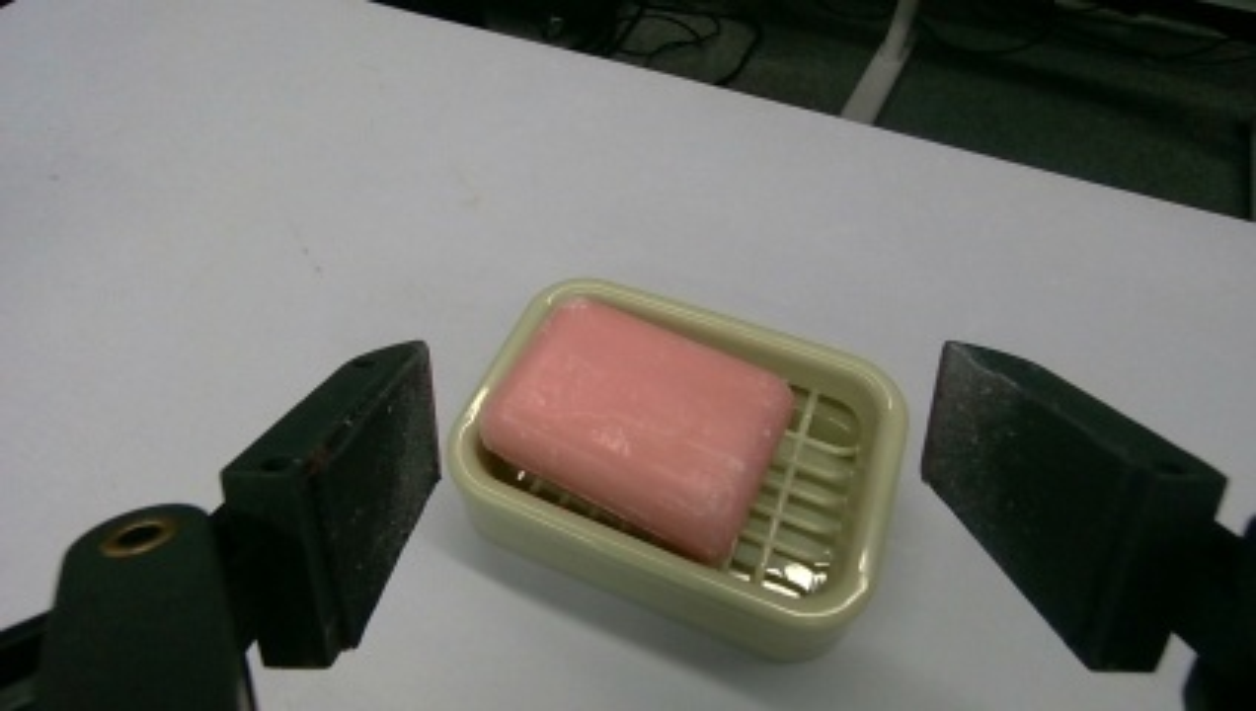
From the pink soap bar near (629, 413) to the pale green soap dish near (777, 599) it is 6 centimeters.
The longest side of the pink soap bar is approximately 7 centimeters.
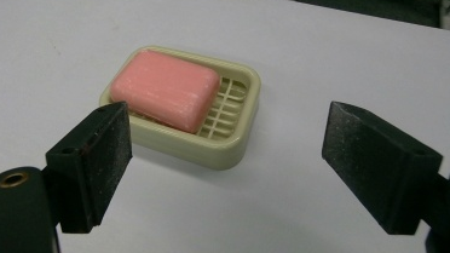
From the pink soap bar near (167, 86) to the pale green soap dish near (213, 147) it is 6 centimeters.
